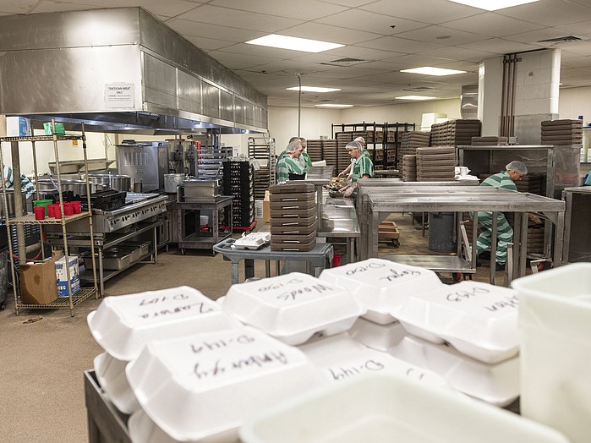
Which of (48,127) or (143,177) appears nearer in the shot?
(48,127)

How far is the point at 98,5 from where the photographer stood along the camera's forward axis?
14.3 feet

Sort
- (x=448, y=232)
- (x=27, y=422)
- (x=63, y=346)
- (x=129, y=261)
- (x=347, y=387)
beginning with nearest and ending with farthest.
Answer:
(x=347, y=387)
(x=27, y=422)
(x=63, y=346)
(x=129, y=261)
(x=448, y=232)

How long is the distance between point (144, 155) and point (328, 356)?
22.7 ft

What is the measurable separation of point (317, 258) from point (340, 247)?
289cm

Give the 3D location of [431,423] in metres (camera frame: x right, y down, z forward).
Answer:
(0.17, 0.25, 0.61)

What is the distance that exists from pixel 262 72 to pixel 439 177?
3.83m

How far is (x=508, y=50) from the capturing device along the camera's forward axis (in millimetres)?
6964

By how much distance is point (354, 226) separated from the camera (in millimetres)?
3880

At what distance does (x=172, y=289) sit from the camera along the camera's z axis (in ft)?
4.11

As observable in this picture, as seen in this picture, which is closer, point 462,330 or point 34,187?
point 462,330

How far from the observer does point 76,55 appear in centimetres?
457

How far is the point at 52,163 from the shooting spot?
768 cm

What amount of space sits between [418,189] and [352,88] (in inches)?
270

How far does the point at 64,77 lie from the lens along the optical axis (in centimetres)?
460

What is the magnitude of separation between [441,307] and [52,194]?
5.19 m

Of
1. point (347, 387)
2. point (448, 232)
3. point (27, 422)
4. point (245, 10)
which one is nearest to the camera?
point (347, 387)

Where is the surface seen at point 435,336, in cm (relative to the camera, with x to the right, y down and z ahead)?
(28, 23, 97)

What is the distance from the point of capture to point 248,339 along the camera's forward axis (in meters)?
0.89

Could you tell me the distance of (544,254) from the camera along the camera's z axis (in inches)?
211

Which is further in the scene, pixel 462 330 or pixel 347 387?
pixel 462 330

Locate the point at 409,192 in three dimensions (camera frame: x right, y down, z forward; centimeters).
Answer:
(97, -25, 419)

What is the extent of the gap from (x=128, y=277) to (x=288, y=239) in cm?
311
